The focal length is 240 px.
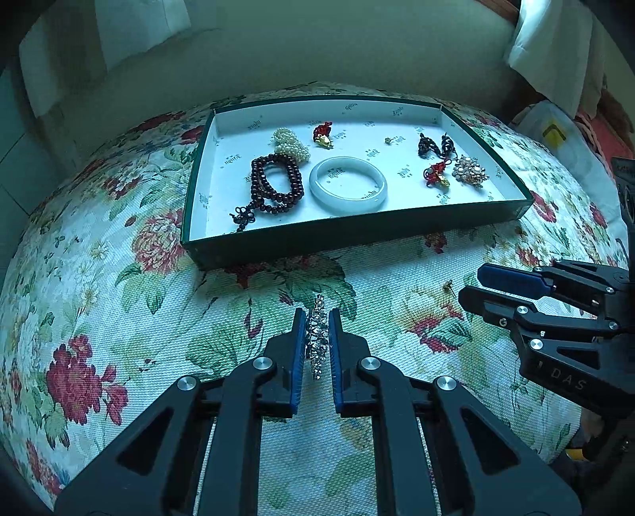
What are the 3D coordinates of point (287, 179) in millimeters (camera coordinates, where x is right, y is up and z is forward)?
(-27, 70, 214)

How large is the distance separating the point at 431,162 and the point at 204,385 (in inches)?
11.53

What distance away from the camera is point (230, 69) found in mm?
372

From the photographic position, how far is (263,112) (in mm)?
262

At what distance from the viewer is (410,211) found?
0.154 meters

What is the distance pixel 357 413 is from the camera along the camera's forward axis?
0.217 feet

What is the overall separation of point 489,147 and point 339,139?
7.72 inches

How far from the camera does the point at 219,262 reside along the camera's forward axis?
6.16 inches

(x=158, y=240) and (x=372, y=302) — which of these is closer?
(x=372, y=302)

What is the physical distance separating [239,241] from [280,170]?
0.358ft

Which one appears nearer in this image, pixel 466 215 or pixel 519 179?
pixel 466 215

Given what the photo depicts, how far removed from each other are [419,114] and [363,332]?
328 mm

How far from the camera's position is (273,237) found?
14.6 cm

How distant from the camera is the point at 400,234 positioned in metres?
0.180

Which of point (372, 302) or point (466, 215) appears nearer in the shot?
point (372, 302)

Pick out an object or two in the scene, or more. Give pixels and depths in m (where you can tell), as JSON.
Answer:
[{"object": "floral cloth", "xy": [99, 278]}, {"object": "small gold stud", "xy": [389, 140], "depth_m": 0.259}, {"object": "silver rhinestone brooch", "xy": [316, 337], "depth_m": 0.124}, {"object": "green-walled tray", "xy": [357, 234], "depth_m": 0.166}, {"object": "pale jade bangle", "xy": [348, 183]}, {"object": "gold jewelled brooch", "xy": [470, 171], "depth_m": 0.225}]

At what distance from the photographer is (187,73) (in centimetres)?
34.5

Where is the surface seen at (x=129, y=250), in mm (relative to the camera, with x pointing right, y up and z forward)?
(-166, 5, 169)
